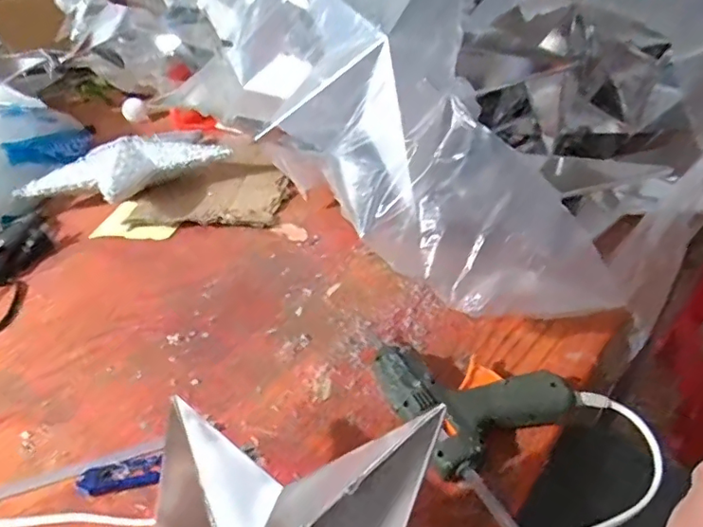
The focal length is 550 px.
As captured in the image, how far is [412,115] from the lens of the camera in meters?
0.428

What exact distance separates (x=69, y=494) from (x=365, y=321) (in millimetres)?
254

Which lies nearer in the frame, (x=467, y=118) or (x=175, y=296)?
(x=467, y=118)

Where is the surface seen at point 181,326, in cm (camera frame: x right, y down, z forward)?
(-15.3, 5.7, 49.3)

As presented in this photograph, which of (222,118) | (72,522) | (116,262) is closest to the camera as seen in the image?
(72,522)

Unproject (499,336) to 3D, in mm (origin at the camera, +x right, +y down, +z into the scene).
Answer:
(125, 62, 463)

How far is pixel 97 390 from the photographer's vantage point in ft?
1.439

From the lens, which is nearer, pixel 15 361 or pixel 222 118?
pixel 15 361

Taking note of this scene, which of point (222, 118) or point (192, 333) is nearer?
point (192, 333)

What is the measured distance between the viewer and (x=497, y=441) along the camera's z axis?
376 millimetres

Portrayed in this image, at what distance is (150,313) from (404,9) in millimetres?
344

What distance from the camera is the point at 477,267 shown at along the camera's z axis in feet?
1.292

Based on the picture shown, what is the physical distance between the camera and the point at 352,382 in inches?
16.91

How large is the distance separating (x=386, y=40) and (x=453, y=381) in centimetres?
26.5

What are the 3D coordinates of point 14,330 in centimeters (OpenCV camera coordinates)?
(-30.9, 6.1, 50.3)

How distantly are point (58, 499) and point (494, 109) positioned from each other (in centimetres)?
52.1

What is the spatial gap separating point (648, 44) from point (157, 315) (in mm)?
522

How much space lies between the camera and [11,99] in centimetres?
72.7

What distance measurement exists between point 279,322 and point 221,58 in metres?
0.283

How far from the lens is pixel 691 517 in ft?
0.671

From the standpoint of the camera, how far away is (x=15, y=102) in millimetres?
725

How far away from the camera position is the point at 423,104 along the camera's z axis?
1.392 feet

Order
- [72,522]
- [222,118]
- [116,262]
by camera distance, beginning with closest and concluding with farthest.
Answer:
[72,522], [116,262], [222,118]
